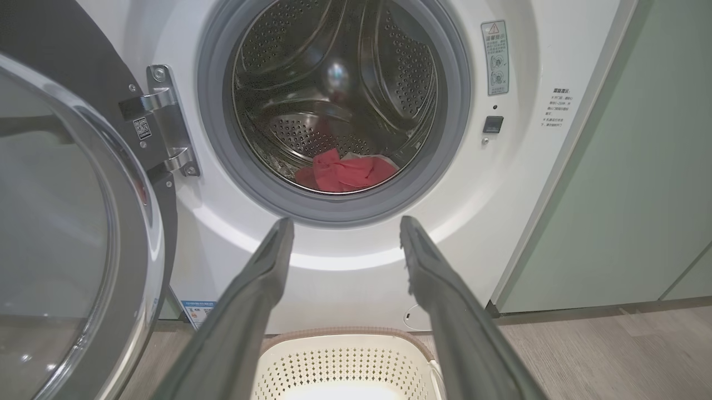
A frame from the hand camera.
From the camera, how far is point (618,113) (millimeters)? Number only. 329
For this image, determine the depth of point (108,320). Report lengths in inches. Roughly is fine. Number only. 9
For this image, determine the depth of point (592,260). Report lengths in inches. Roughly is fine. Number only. 19
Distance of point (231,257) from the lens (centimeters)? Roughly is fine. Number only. 43
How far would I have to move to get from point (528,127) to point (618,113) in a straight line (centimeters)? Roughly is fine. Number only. 12
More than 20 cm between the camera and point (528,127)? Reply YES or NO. YES.
